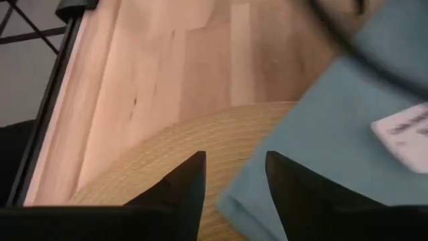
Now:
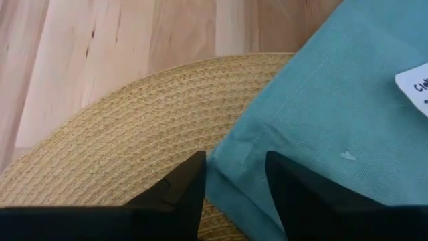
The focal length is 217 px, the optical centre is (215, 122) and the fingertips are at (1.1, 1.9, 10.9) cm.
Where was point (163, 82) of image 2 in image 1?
[190, 126]
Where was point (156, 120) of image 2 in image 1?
[185, 156]
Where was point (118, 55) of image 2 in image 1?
[155, 111]
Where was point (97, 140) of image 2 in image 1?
[141, 172]
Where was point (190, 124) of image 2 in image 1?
[212, 158]
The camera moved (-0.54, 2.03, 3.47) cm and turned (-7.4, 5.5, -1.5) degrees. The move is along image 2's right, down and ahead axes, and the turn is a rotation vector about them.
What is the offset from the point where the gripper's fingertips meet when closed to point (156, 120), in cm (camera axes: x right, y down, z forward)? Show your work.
In image 1: (185, 156)
Lens distortion: small
Corrected for the turn = (185, 156) rotated by (7.4, -5.5, 1.5) degrees = (163, 127)
Shift in x = 163 − 156 = 7 px, too small to triangulate
Estimated depth ≈ 11.9 cm
Right of the camera = (x − centre x) × depth / focal length = (156 − 215) × 11.9 / 217 = -3.2 cm
Down from the camera = (y − centre y) × depth / focal length = (120 − 122) × 11.9 / 217 = -0.1 cm
From the fingertips = (right, down, depth) − fingertips = (-3.2, -0.1, 11.9) − (1.1, 1.9, 10.9) = (-4.3, -2.0, 1.0) cm
Would the fingertips close on that exact spot? no
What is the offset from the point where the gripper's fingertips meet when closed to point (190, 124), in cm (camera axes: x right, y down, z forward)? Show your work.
In image 1: (212, 158)
Lens distortion: small
Corrected for the turn = (212, 158) rotated by (7.4, -5.5, 1.5) degrees = (191, 129)
Shift in y = 129 − 124 = 5 px, too small to triangulate
Estimated depth ≈ 11.5 cm
Right of the camera = (x − centre x) × depth / focal length = (190 − 215) × 11.5 / 217 = -1.3 cm
Down from the camera = (y − centre y) × depth / focal length = (124 − 122) × 11.5 / 217 = 0.1 cm
From the fingertips = (right, down, depth) − fingertips = (-1.3, 0.1, 11.5) − (1.1, 1.9, 10.9) = (-2.4, -1.8, 0.6) cm
Would the fingertips close on that exact spot? maybe
